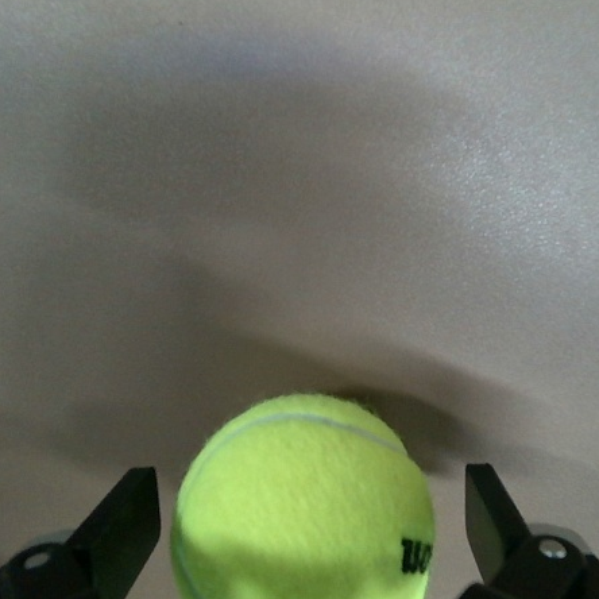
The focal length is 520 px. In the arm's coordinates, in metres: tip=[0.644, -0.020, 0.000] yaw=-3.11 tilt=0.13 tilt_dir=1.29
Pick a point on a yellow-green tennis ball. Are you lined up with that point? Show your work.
Yellow-green tennis ball: at (306, 513)
Where the gripper would land: (314, 473)
Error right in the image ≈ 0.004 m
Error up in the image ≈ 0.023 m, ignoring height (the point only appears below the landing spot because of the viewpoint)
Image right, in the arm's axes = (cos(yaw), sin(yaw)) = (cos(-3.11), sin(-3.11)) = (-1.000, -0.032)
Image up, in the arm's axes = (-sin(yaw), cos(yaw)) = (0.032, -1.000)
Move = error right × image right + error up × image up = 0.004 × (-1.000, -0.032) + 0.023 × (0.032, -1.000) = (-0.003, -0.023) m
Target = tip + move = (0.644, -0.020) + (-0.003, -0.023) = (0.641, -0.043) m
Distance to move = √((-0.003)² + (-0.023)²) = 0.023 m
Lined up (within 0.02 m)? 0.023 ≥ 0.02, so no
